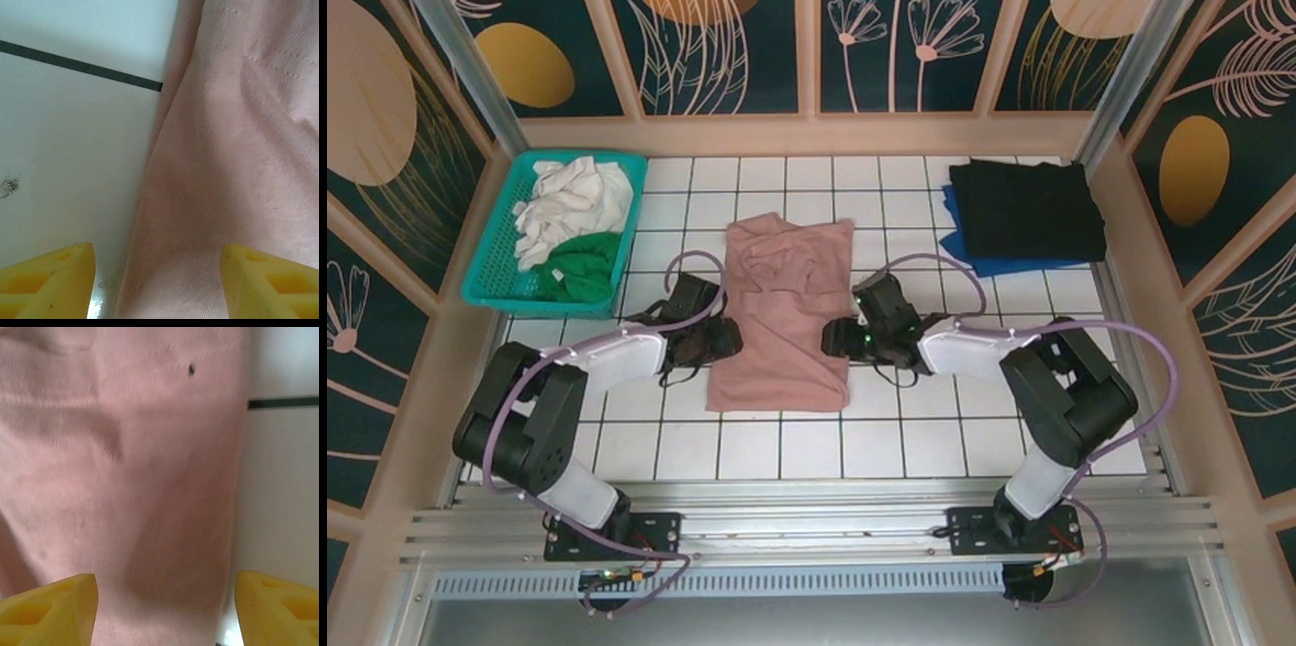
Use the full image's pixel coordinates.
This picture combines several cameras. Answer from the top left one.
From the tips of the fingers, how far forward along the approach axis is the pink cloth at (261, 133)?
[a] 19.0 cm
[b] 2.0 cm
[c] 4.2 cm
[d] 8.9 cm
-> c
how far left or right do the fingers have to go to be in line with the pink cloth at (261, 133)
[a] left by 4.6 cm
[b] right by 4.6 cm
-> b
